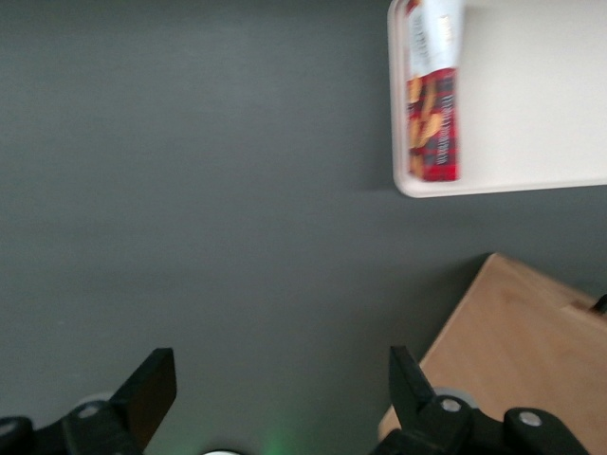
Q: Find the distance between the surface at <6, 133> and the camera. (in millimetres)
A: 577 millimeters
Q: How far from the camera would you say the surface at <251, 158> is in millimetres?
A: 539 millimeters
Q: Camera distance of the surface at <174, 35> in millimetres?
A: 504 millimeters
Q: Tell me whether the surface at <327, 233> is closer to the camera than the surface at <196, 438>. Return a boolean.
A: true
